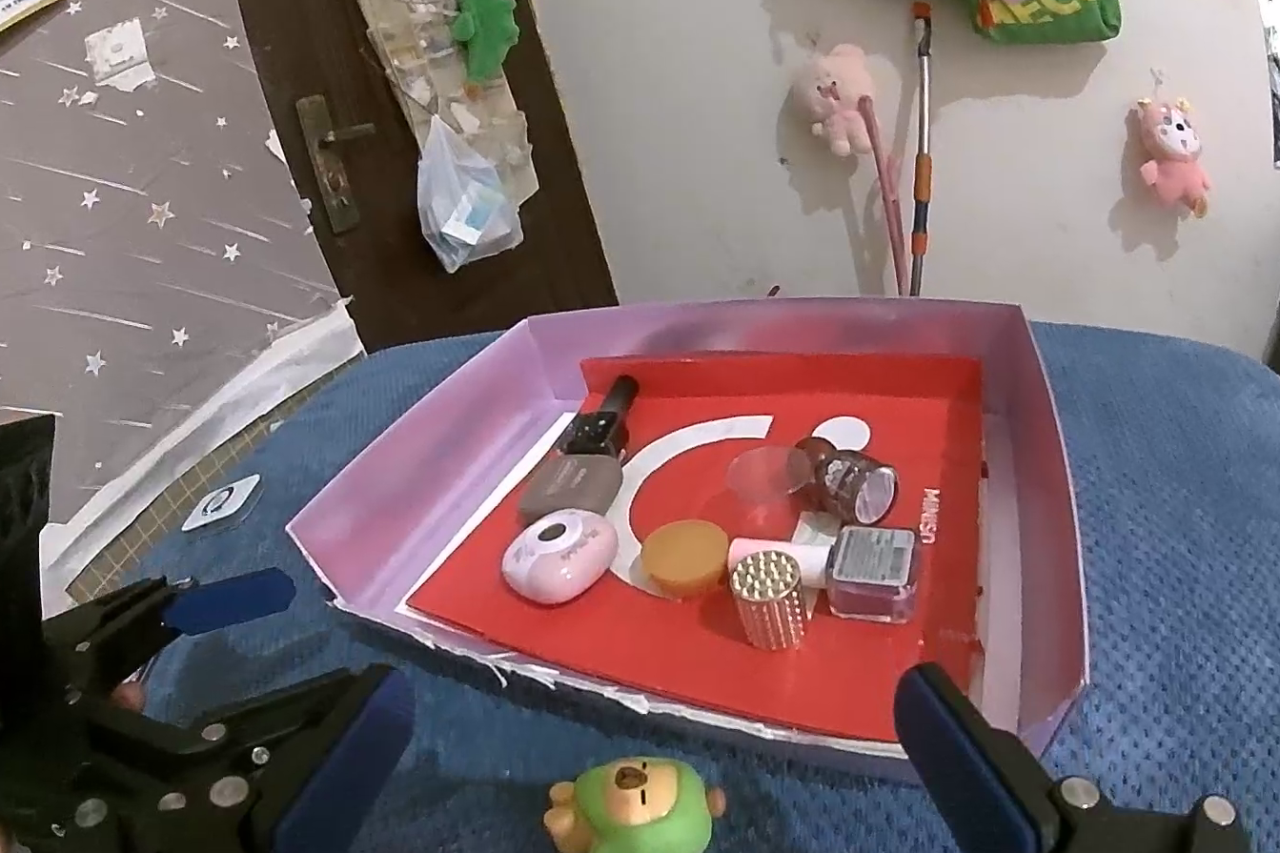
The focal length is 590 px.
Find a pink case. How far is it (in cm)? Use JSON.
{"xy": [567, 551], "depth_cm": 25.1}
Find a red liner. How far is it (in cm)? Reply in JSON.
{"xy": [923, 404], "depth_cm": 29.7}
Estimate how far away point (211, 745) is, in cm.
10.0
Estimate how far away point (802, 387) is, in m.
0.330
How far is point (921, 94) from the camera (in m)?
0.856
